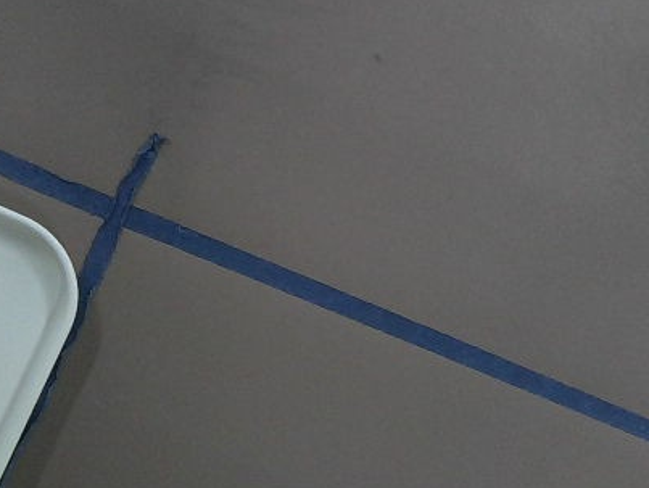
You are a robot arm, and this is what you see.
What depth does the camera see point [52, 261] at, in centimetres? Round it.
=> 30
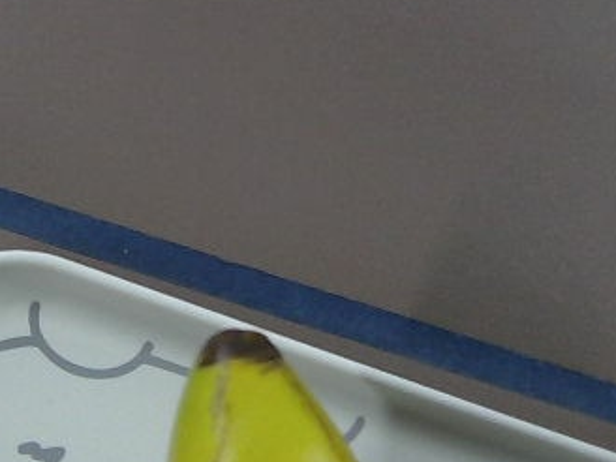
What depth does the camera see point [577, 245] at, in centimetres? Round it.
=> 23
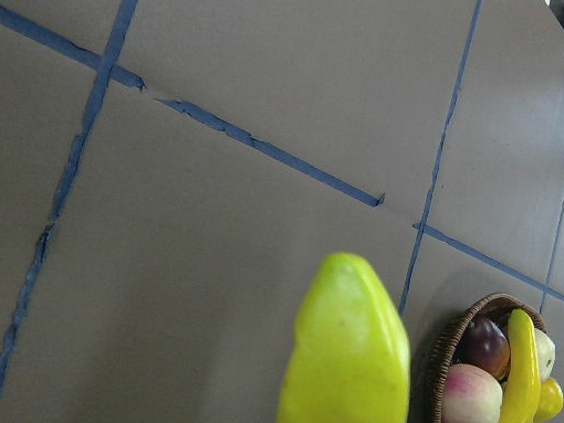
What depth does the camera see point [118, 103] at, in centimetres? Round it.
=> 35
